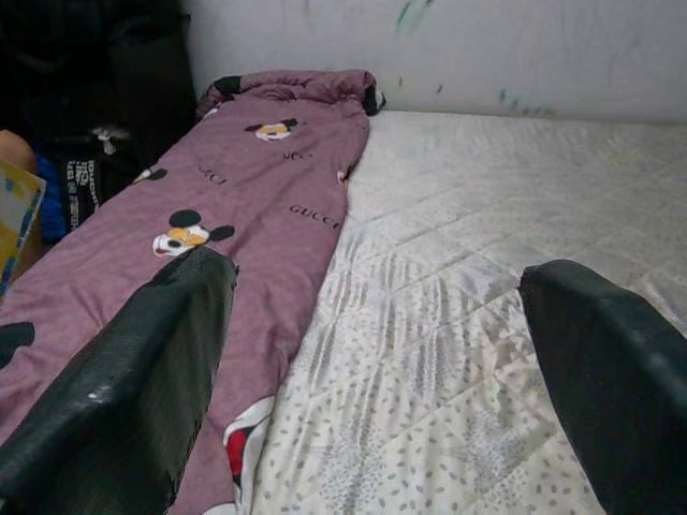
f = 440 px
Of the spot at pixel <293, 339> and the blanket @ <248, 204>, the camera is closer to the spot at pixel <293, 339>.
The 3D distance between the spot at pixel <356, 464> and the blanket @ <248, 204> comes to 21in.
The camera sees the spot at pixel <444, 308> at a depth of 24in.
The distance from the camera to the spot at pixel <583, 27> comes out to 45in.
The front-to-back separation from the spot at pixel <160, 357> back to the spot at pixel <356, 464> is 15in.
